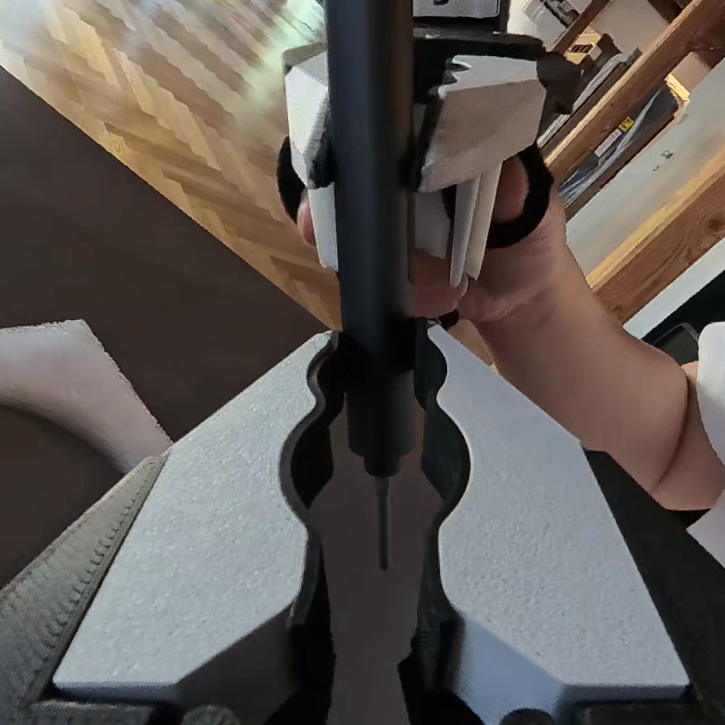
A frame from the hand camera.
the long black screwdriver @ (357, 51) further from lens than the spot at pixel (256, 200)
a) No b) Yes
a) No
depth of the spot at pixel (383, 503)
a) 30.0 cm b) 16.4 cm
b) 16.4 cm
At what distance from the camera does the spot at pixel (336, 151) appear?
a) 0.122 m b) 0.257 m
a) 0.122 m
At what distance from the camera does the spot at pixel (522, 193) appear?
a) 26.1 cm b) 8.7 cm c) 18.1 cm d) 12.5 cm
c) 18.1 cm
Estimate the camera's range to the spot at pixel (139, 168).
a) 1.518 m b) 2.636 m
b) 2.636 m
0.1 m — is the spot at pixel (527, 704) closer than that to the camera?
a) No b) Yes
b) Yes
